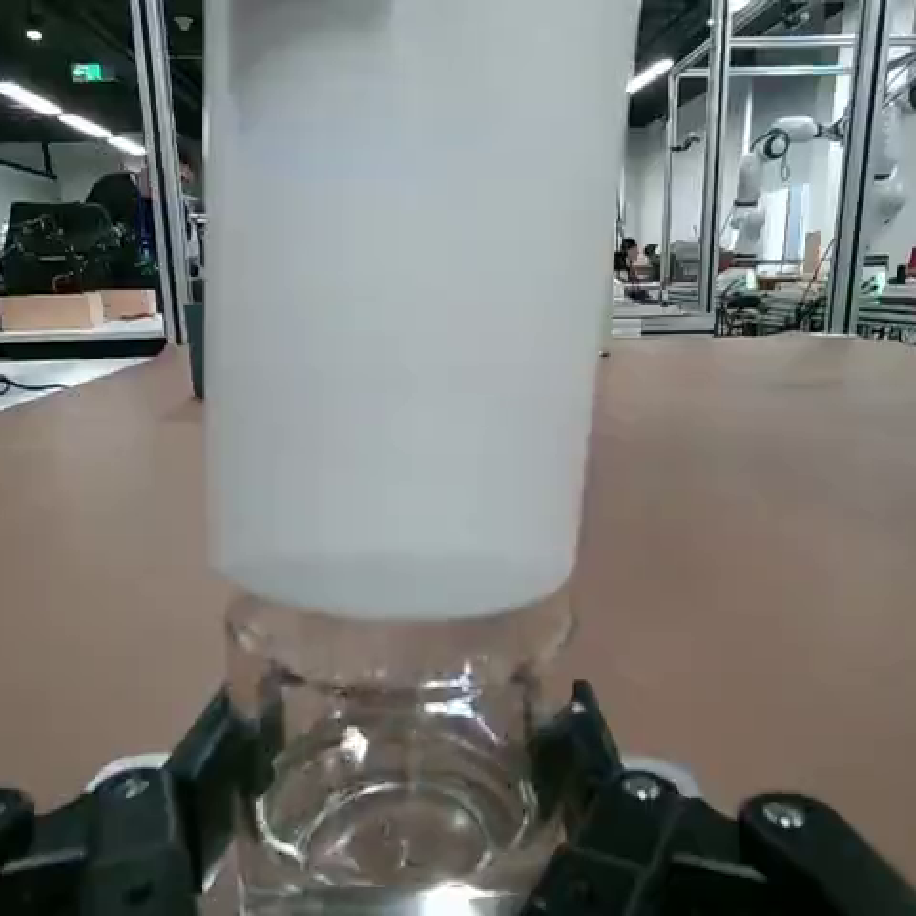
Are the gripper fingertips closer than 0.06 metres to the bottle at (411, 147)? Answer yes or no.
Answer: No.
